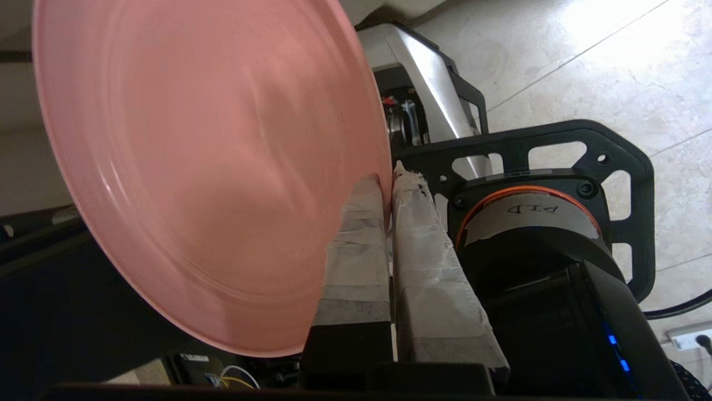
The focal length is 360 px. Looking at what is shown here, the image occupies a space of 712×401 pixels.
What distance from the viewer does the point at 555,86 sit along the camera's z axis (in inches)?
34.55

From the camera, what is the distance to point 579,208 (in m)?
0.261

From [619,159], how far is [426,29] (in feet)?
2.572

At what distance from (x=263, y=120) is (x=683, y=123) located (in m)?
1.027

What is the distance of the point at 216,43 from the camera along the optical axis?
169 millimetres

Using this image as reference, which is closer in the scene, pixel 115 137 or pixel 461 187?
pixel 115 137

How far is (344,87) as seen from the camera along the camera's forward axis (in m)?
0.140

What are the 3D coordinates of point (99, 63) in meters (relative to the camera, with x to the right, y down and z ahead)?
(-0.128, -0.069, 0.175)

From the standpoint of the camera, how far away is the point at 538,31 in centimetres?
84.6

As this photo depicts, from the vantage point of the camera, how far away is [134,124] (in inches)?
7.58

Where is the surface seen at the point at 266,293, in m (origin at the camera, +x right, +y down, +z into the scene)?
(-0.051, 0.050, 0.197)

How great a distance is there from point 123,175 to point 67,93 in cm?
4.8

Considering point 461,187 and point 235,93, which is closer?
point 235,93

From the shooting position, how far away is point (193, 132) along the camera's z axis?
19.5 cm

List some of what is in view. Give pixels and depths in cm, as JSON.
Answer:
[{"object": "plate", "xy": [206, 167], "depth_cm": 20.1}, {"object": "floor", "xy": [583, 67], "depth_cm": 84.2}]

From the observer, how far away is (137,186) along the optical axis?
0.667ft

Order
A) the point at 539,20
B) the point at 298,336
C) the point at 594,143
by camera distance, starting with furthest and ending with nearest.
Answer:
the point at 539,20, the point at 594,143, the point at 298,336

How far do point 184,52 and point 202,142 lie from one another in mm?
46
